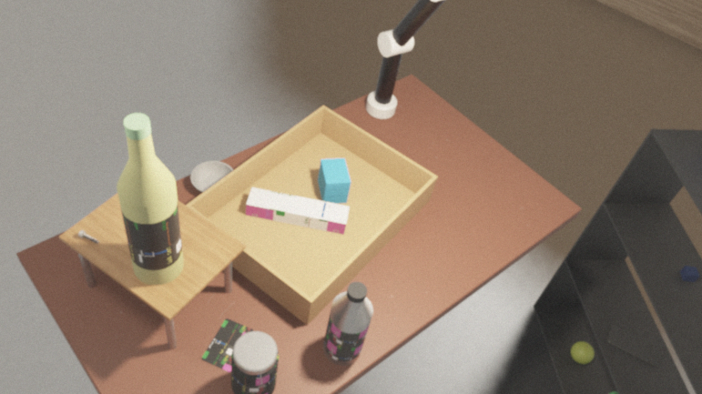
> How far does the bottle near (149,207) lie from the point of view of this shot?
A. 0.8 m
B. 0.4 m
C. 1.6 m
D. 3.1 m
A
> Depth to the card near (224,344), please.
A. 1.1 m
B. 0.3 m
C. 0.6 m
A
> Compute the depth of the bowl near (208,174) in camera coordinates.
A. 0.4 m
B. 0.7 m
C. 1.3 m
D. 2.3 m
C
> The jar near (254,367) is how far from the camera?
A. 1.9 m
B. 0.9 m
B
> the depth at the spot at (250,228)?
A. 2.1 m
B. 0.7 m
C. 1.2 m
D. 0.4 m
C
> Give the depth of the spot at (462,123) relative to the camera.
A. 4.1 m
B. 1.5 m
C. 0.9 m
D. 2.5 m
B
